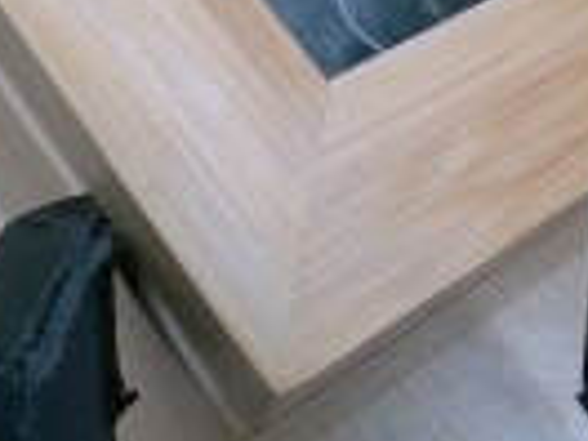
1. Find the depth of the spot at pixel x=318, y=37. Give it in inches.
roughly 5.3 inches
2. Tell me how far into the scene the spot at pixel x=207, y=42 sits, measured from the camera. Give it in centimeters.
roughly 9.2 centimeters
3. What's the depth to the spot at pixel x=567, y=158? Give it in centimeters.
roughly 9.4 centimeters
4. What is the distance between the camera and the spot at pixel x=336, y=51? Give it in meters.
roughly 0.133 meters
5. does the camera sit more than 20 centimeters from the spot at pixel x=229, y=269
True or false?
false
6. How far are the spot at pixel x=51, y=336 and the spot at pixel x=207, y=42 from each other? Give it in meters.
roughly 0.033 meters
